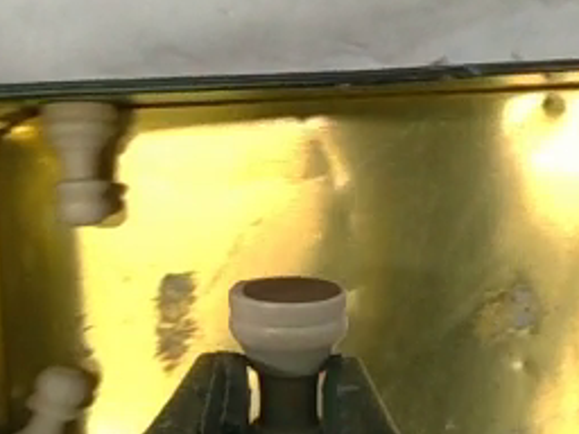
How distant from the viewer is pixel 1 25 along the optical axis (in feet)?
0.777

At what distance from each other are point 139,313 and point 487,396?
8.3 cm

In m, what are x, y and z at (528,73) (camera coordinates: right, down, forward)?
(0.043, -0.026, 0.176)

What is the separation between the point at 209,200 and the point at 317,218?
0.026 m

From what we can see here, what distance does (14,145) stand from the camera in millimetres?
235

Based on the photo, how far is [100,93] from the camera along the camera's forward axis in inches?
7.18

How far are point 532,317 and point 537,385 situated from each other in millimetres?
16

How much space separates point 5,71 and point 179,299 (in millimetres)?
69

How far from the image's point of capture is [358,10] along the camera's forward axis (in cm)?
22.4

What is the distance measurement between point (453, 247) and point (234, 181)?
5.2 cm

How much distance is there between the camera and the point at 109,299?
0.766 feet

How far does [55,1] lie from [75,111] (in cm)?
3.5

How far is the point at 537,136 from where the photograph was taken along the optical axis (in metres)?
0.217

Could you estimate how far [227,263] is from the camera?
9.01 inches

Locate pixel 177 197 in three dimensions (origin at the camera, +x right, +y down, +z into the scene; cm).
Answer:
(-2.6, -0.4, 23.0)

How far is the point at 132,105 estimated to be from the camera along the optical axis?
227 millimetres

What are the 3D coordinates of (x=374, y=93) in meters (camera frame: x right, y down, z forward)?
(0.019, -0.027, 0.221)

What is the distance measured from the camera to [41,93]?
18.0cm
